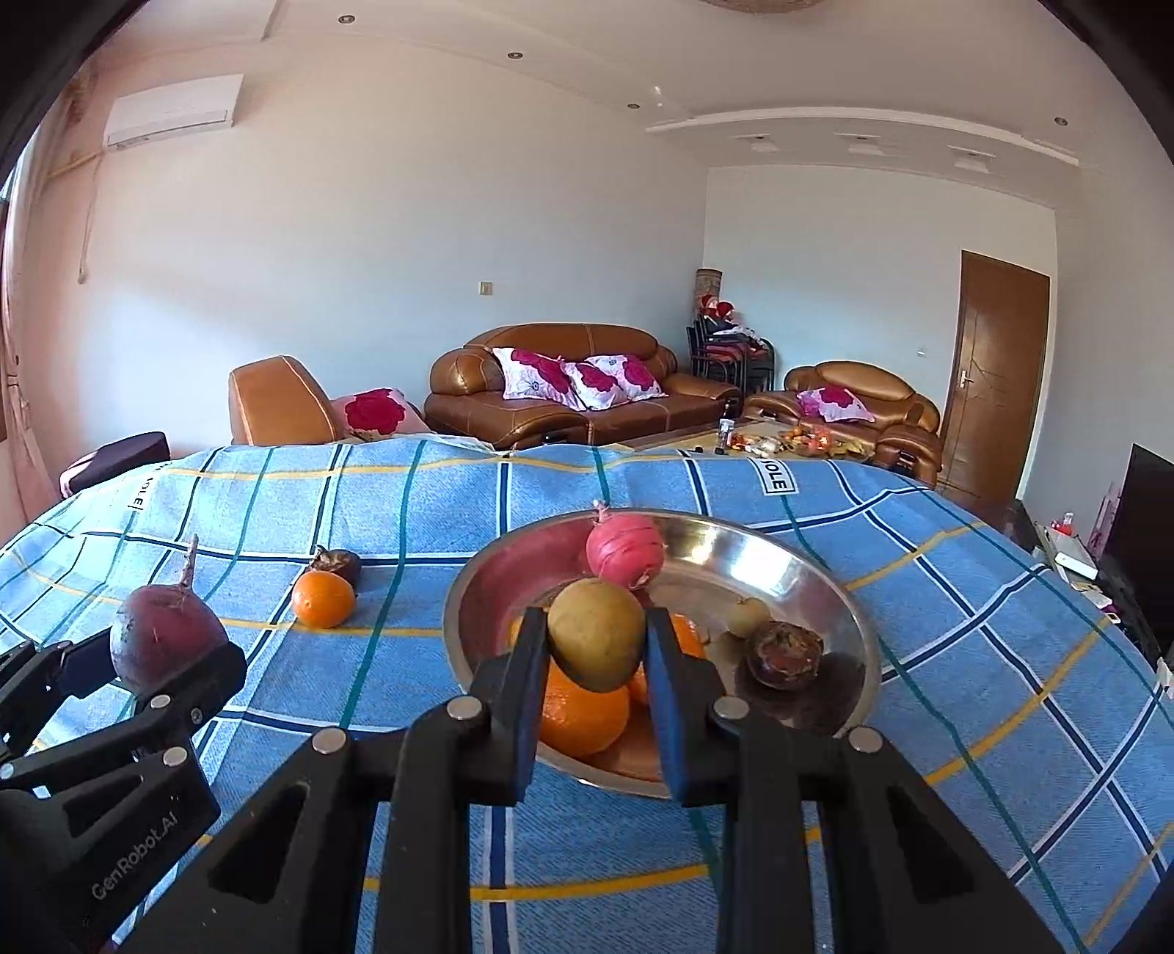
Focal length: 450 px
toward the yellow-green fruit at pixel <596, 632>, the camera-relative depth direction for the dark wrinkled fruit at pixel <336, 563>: closer
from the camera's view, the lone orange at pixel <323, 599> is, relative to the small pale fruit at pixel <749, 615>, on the left.
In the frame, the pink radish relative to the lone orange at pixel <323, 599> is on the right.
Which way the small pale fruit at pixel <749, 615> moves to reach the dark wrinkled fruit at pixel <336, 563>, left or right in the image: left.
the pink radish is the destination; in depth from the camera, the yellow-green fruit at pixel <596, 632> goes farther
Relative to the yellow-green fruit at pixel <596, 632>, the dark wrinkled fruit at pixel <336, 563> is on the left in the image.
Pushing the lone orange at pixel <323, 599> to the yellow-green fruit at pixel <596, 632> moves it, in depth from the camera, closer
